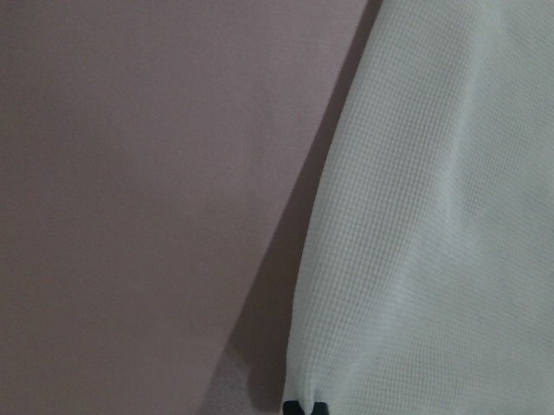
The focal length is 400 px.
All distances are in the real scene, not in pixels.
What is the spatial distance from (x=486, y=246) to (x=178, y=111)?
0.543 ft

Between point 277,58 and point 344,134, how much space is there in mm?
43

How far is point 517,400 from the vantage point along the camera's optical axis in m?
0.217

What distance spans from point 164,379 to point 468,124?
0.601 feet

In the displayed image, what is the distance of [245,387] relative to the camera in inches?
6.83

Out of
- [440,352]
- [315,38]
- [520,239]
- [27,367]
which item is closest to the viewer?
[27,367]

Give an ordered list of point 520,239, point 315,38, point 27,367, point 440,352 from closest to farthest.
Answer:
point 27,367 → point 315,38 → point 440,352 → point 520,239

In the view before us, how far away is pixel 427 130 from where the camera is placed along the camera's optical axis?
0.610 feet

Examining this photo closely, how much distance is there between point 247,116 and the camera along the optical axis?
0.166m

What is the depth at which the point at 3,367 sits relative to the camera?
0.143 m

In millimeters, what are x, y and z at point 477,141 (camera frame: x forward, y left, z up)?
(204, -101, 35)

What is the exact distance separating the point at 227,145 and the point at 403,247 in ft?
0.288

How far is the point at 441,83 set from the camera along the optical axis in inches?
7.47

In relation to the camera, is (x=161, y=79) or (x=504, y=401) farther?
(x=504, y=401)

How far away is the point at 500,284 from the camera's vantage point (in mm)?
213

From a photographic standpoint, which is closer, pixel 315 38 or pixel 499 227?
pixel 315 38

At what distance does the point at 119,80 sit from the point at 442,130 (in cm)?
14.2

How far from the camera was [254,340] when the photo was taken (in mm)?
174

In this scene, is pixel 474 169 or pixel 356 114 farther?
pixel 474 169

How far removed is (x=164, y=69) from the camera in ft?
0.507

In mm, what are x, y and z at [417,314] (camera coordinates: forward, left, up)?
(190, -66, -49)

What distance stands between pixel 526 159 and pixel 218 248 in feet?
0.563

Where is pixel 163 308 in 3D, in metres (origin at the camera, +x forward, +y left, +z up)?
(0.160, 0.045, -0.039)
